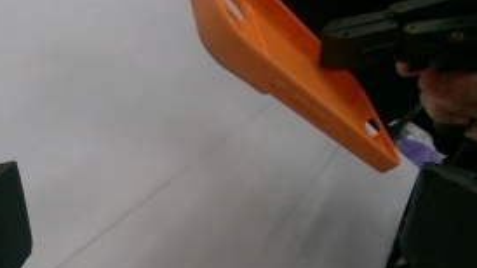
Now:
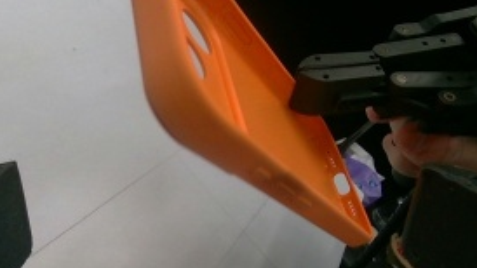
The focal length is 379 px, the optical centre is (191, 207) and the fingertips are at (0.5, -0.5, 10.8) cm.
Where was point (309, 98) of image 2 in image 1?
[334, 55]
